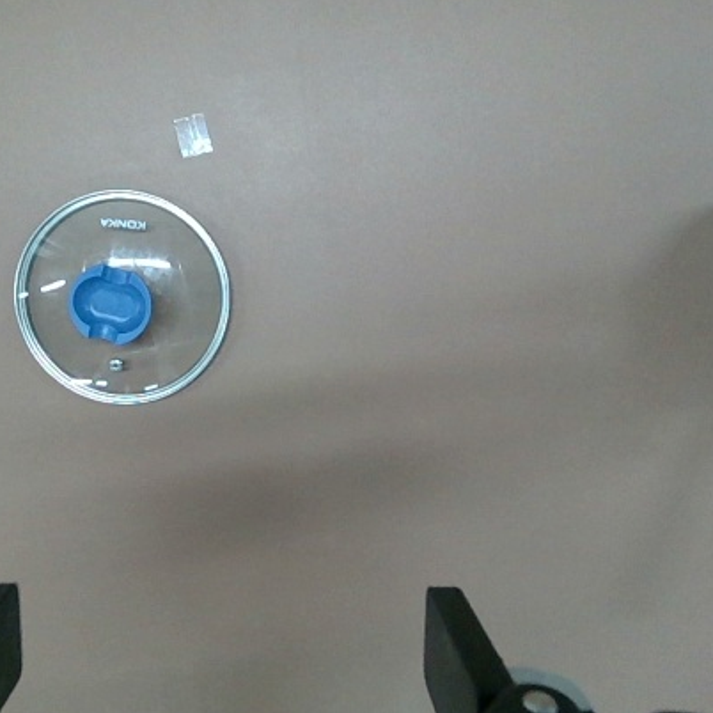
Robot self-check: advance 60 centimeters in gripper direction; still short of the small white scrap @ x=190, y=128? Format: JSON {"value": false}
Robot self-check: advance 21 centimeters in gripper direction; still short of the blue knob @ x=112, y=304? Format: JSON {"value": true}
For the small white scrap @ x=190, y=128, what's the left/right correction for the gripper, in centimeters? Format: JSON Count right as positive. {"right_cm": -5.2}
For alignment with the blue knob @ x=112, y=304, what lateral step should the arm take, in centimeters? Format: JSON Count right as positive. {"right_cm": -10.7}
